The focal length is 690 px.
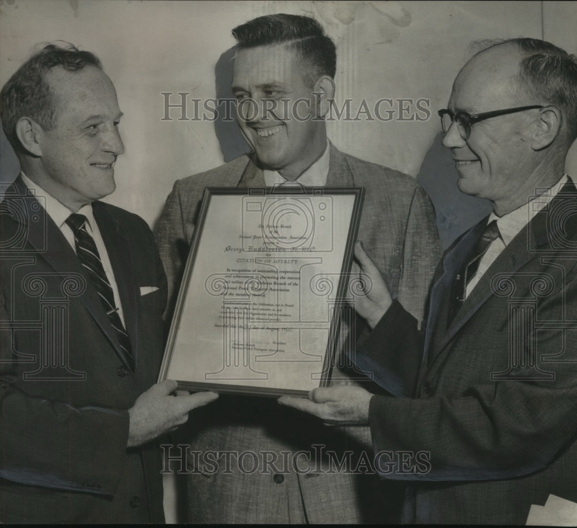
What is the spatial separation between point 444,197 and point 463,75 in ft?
1.65

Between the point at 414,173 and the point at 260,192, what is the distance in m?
0.65

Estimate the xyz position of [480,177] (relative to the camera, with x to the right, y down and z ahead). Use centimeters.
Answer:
(78, -35, 282)

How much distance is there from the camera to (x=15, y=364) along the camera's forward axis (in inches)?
110

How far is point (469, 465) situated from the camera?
2.68m

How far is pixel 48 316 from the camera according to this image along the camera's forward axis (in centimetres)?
282

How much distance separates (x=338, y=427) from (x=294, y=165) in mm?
1089

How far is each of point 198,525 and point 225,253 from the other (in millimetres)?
1137

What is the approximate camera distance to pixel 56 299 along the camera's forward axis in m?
2.82

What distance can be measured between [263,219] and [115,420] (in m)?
1.00

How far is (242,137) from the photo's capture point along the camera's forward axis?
2912 mm

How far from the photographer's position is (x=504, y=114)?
2742 millimetres

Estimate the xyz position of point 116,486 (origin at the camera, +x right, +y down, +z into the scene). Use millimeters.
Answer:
(-686, 888, 2770)

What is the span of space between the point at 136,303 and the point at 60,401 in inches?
19.3

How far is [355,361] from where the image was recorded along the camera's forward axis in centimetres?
280

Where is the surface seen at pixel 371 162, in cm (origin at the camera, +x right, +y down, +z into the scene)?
(35, -42, 290)

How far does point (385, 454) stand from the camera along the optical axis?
2793 mm

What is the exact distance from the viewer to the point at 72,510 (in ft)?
9.11
